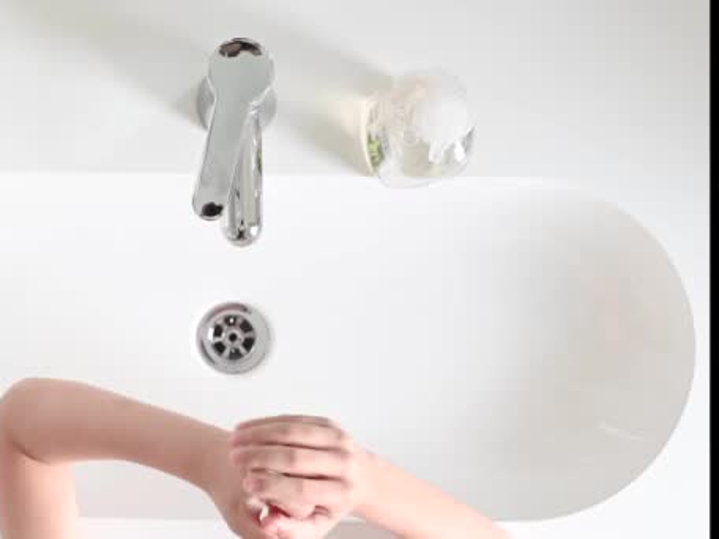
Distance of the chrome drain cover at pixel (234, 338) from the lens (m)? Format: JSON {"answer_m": 1.24}
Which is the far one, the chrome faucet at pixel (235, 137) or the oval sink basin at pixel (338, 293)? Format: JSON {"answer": "oval sink basin"}
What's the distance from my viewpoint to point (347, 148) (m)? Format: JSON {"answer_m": 1.15}
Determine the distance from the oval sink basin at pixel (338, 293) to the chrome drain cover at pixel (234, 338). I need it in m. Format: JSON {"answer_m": 0.10}
